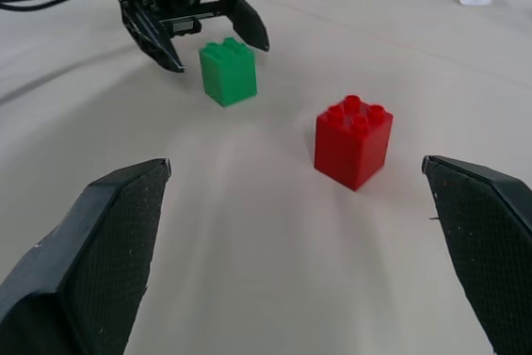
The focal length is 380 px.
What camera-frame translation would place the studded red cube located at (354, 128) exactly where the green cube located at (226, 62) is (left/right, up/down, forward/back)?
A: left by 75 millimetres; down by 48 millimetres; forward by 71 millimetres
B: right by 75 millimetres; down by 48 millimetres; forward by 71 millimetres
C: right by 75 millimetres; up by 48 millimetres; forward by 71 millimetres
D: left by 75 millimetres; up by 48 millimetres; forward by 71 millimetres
D
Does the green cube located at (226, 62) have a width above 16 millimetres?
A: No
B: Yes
B
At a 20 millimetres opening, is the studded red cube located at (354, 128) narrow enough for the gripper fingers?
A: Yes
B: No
B
